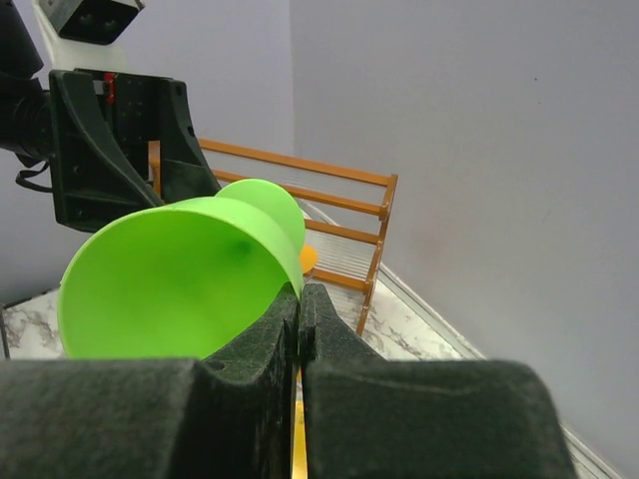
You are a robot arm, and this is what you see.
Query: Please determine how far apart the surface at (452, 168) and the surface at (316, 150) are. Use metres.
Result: roughly 0.415 m
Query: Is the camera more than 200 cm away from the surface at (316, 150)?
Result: nope
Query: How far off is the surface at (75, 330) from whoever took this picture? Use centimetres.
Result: roughly 13.3 cm
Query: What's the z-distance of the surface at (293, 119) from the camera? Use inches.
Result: roughly 40.3 in
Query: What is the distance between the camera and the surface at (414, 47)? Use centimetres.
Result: roughly 64.4 cm
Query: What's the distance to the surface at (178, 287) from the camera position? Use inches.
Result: roughly 7.1 in
